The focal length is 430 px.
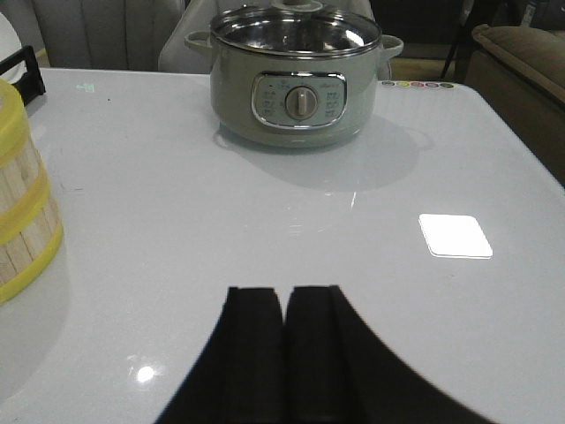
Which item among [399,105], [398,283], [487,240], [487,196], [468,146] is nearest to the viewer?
[398,283]

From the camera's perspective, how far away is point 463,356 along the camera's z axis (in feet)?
1.177

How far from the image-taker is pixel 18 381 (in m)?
0.330

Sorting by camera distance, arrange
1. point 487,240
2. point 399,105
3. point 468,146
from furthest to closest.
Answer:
point 399,105 > point 468,146 > point 487,240

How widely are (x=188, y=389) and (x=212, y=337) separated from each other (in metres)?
0.017

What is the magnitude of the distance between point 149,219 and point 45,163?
19.7 centimetres

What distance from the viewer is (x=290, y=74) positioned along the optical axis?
534mm

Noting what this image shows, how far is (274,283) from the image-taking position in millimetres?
412

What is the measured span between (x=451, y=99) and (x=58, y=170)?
660 millimetres

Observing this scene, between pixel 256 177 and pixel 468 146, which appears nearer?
pixel 256 177

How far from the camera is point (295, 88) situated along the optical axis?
0.539 metres

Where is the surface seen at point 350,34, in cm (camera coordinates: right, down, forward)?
(9.6, -22.8, 59.6)

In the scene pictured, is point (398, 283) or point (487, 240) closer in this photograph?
point (398, 283)

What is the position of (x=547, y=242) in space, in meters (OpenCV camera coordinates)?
(0.296, 0.045, 0.484)

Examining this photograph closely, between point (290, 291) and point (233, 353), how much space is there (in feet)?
1.029

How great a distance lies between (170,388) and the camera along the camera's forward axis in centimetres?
33.0

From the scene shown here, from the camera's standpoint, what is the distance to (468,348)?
36.5 cm

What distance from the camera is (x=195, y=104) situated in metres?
0.744

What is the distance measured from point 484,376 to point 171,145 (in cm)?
47.9

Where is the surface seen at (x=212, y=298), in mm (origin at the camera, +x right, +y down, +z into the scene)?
(-62, 88, 399)

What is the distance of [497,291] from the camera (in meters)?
0.418

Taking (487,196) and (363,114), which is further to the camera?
(363,114)

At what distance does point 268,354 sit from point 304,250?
14.22 inches
